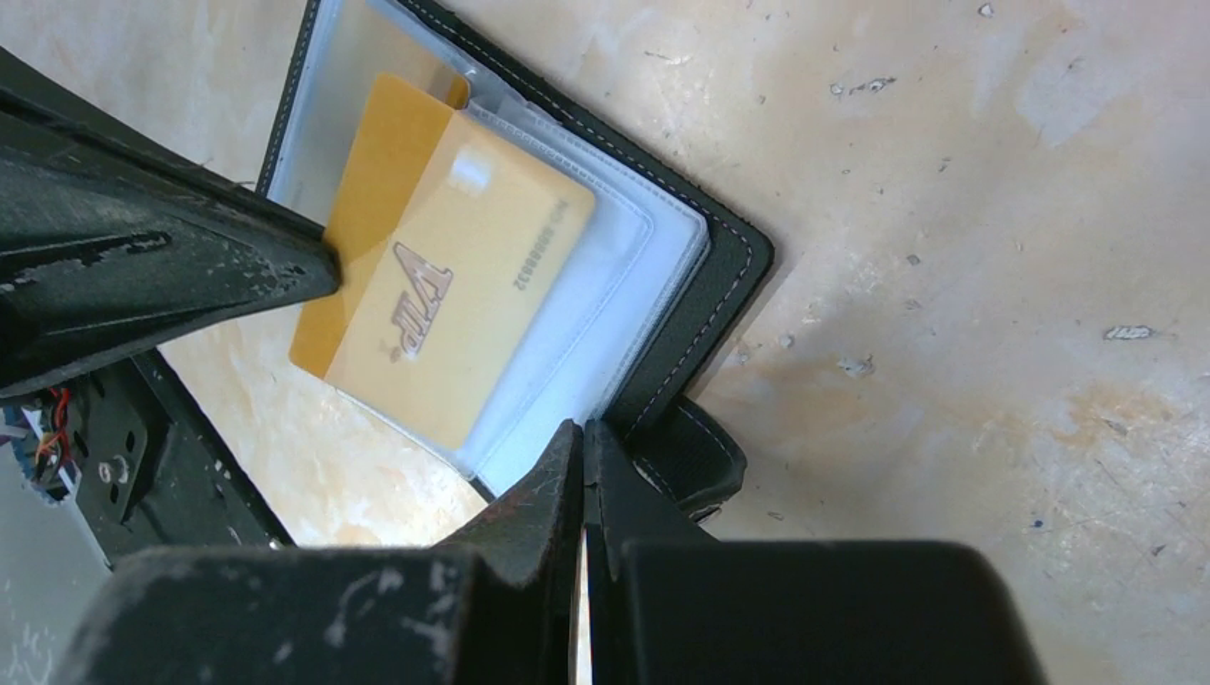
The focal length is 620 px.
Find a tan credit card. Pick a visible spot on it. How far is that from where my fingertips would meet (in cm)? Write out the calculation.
Where the fingertips would meet: at (588, 432), depth ≈ 14.9 cm
Tan credit card: at (460, 217), depth ≈ 14.0 cm
Ahead = object depth − fingertip depth = 14.0 − 14.9 = -0.9 cm
Right of the fingertips ≈ -2.9 cm
Down from the fingertips ≈ -5.0 cm
Distance = √(ahead² + right² + down²) = √((-0.9)² + (-2.9)² + (-5.0)²) = 5.8 cm
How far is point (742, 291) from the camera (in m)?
0.130
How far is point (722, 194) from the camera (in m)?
0.132
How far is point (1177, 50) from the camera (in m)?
0.094
